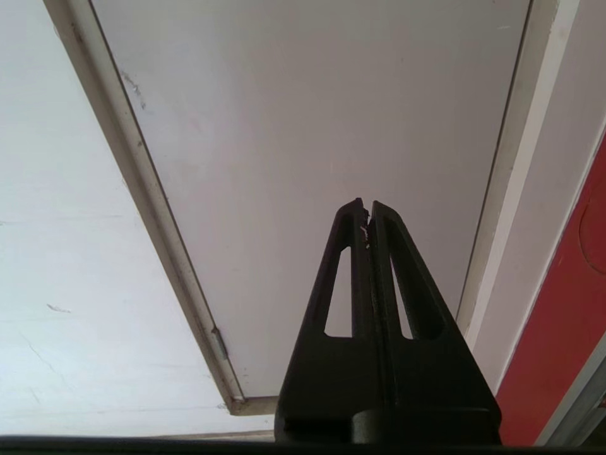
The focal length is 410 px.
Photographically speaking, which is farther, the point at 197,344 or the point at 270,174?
the point at 197,344

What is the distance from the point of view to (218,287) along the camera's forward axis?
2.546ft

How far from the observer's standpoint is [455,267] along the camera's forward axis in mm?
740

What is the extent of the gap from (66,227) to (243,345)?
42.9cm

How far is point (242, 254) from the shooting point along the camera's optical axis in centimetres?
72.2

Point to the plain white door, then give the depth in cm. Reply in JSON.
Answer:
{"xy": [316, 127], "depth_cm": 56.6}

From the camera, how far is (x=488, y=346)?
833 millimetres

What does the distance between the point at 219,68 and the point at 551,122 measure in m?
0.432

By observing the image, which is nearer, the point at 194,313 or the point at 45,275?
the point at 45,275

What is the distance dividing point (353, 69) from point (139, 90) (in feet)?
0.894

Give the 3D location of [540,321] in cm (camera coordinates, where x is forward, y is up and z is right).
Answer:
(70.8, -16.9, 42.8)

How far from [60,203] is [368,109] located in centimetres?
46.2

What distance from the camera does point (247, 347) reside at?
35.55 inches

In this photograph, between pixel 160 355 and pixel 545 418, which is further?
pixel 160 355

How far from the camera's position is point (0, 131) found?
547 millimetres

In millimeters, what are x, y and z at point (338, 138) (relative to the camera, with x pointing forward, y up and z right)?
(575, 125, 50)

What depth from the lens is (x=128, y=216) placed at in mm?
632

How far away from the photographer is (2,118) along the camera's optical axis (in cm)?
53.5
